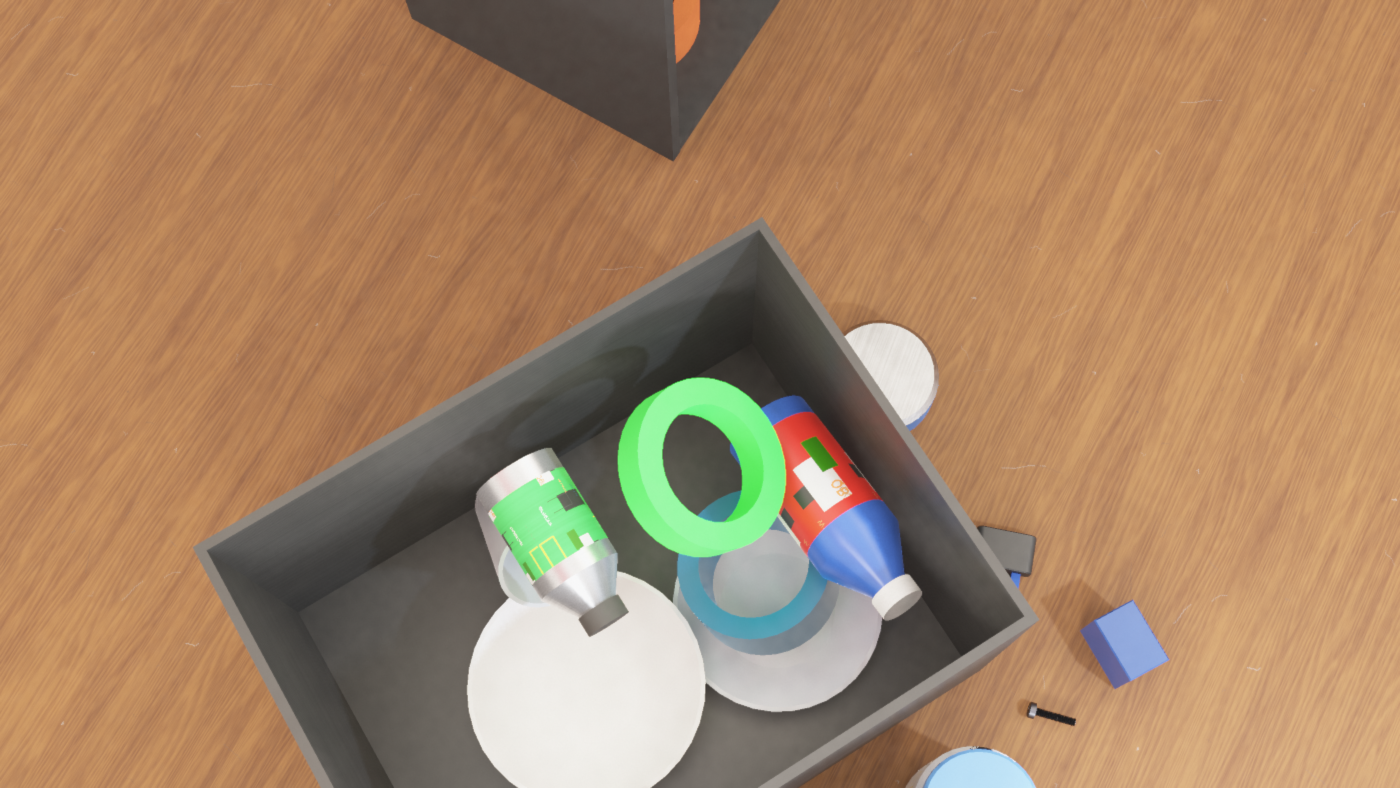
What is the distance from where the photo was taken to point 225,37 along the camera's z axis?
1.297 meters

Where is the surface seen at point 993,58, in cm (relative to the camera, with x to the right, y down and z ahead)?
(23.6, -27.0, 128.5)

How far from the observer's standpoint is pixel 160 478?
1.187 m

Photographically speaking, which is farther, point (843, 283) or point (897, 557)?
point (843, 283)

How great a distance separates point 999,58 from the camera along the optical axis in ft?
4.215

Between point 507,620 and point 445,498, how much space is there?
3.76 inches

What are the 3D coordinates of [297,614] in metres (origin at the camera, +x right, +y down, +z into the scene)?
(-0.288, 0.158, 1.144)

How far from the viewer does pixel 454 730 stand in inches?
44.36

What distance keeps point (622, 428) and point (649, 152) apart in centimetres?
22.9

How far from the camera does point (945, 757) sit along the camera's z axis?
1035mm

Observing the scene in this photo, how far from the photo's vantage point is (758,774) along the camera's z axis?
3.660ft

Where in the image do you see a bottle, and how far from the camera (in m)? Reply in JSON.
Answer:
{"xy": [556, 539], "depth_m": 0.994}

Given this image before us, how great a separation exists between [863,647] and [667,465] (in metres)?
0.197

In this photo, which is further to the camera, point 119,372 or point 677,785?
point 119,372

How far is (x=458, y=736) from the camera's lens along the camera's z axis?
1.125m

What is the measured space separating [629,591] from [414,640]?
16.2 centimetres

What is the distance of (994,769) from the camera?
39.99 inches
